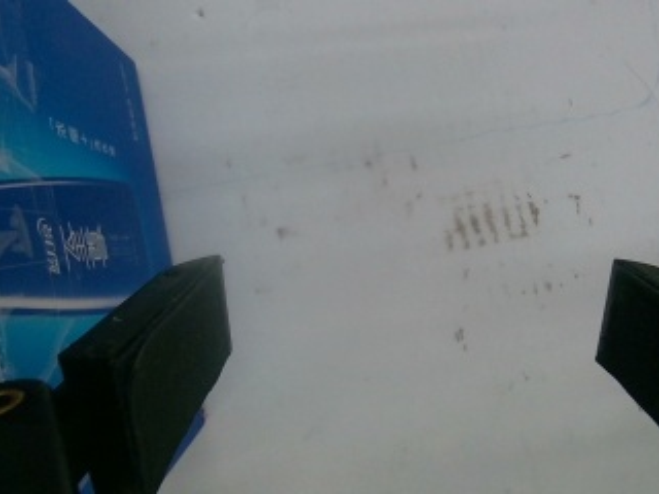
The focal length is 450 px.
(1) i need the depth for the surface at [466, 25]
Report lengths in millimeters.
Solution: The surface at [466, 25] sits about 306 millimetres away.
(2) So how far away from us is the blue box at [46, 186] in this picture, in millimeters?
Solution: Depth: 181 millimetres.
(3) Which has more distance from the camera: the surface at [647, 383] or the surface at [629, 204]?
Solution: The surface at [629, 204] is more distant.
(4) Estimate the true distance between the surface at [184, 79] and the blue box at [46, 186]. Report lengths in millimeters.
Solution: 153 millimetres
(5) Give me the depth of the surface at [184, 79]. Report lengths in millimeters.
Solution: The surface at [184, 79] sits about 306 millimetres away.
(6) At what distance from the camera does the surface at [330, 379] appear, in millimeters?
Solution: I'd estimate 312 millimetres.
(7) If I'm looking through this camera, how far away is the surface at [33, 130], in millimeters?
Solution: Roughly 180 millimetres.
